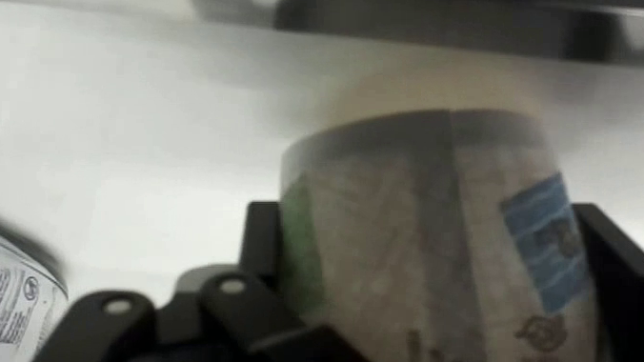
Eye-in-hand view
Question: Which object lies further away from the lens, pixel <321, 244> or pixel <179, 133>?
Answer: Pixel <179, 133>

Question: Range to pixel <559, 247>? Measure in inches.
Answer: 5.4 in

Question: Which of the two, pixel <500, 138> or pixel <573, 175>, is further from the camera?
Answer: Pixel <573, 175>

Question: Please determine how far apart pixel <67, 16> and pixel <573, 175> are. Measure in inches.
Answer: 4.9 in

Question: Pixel <67, 16> is how far from the camera? Measure in inches.
Answer: 5.3 in

Question: Next, the distance between pixel <179, 133> and pixel <321, 244>. Measure in inches.
Answer: 2.3 in

